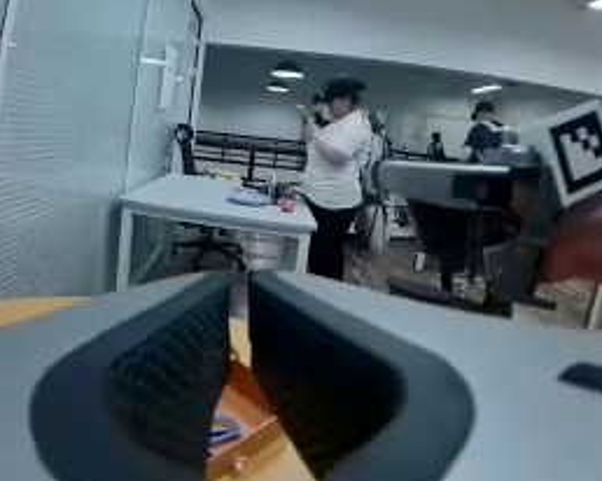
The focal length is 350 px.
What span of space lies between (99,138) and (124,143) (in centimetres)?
32.7

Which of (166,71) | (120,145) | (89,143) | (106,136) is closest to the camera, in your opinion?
(89,143)

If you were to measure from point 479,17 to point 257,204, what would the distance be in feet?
13.155

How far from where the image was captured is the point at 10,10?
0.555 metres

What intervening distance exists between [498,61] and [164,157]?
166.77 inches

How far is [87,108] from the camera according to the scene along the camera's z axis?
1.147 metres

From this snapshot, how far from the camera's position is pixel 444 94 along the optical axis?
5.526 meters

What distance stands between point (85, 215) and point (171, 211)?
0.435 meters

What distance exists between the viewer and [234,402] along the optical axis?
1.952 ft

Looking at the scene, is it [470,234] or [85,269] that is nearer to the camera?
[470,234]

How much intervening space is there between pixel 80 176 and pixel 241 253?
6.895 ft

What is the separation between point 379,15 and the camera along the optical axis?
11.911 ft

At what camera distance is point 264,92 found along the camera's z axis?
16.607ft

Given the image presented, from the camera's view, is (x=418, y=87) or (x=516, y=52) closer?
(x=516, y=52)

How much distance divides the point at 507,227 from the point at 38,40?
114.4 cm

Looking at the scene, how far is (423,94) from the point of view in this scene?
5.491m

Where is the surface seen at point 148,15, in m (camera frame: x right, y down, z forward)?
(-0.824, -1.196, 1.519)

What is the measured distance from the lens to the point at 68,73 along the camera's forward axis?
0.941 m

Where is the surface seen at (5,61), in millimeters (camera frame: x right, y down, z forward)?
(-748, -398, 614)

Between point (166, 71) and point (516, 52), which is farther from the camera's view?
point (516, 52)

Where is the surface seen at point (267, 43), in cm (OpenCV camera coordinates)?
(-33.0, -222.8, 359.6)

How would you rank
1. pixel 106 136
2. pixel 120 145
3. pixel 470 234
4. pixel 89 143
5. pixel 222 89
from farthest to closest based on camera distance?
1. pixel 222 89
2. pixel 120 145
3. pixel 106 136
4. pixel 89 143
5. pixel 470 234

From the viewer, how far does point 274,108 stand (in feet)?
16.986
